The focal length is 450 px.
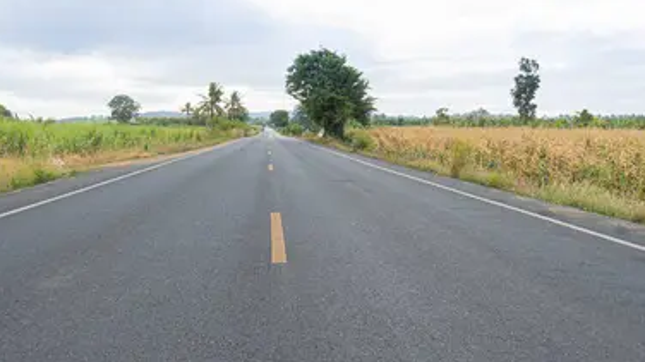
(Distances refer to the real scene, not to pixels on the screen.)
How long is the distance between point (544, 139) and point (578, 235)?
8536mm

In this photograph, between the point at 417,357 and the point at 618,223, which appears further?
the point at 618,223

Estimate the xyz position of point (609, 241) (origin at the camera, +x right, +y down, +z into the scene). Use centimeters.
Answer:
(359, 74, 621)

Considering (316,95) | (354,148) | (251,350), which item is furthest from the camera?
(316,95)

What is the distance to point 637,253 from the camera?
5639mm

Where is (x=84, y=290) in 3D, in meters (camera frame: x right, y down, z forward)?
(-2.02, 0.93, 3.67)

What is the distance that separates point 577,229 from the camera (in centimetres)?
690

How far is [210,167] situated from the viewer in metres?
15.9

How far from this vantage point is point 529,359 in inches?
114

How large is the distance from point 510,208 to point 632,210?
5.82ft

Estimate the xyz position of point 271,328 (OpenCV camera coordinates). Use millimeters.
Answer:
(-364, 1001, 3114)

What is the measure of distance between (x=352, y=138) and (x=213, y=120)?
4248cm

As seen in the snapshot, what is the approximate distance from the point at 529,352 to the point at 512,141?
13588mm

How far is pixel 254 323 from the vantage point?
10.4ft

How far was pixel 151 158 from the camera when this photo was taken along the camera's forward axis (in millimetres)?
22536

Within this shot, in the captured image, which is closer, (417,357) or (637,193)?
(417,357)

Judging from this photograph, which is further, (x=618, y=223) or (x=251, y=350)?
(x=618, y=223)

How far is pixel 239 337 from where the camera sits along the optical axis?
2969mm

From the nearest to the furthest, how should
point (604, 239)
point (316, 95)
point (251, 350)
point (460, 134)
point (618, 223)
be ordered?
point (251, 350)
point (604, 239)
point (618, 223)
point (460, 134)
point (316, 95)

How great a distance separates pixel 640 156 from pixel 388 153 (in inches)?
587

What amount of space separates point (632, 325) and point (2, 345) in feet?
14.0

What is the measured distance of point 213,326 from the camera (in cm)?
309

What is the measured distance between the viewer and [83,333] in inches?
114
